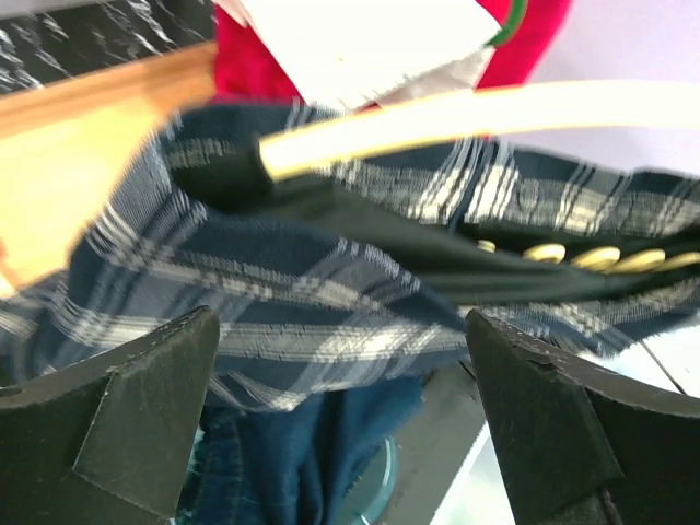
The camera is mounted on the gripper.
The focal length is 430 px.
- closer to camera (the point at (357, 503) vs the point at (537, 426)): The point at (537, 426).
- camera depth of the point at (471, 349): 15 cm.
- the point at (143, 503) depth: 9 cm.
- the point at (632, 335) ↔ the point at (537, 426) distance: 17 cm.
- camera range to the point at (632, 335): 23 cm.
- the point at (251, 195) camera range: 15 cm.
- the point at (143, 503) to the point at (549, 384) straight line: 9 cm.
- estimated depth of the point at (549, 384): 9 cm.
